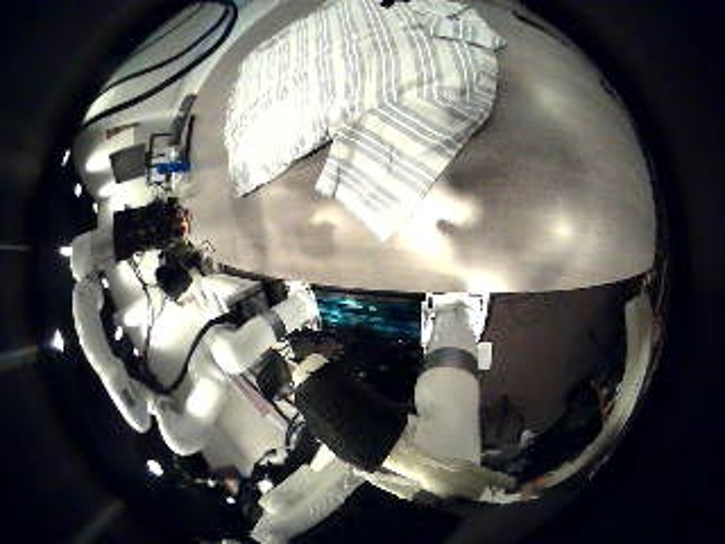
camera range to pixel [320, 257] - 14 in.
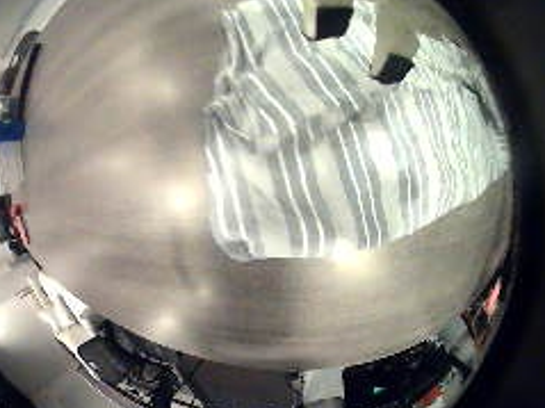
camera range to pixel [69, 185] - 7 in.
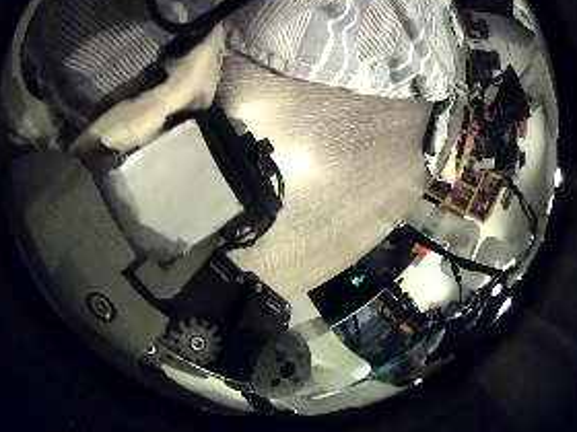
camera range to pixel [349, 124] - 3 in.
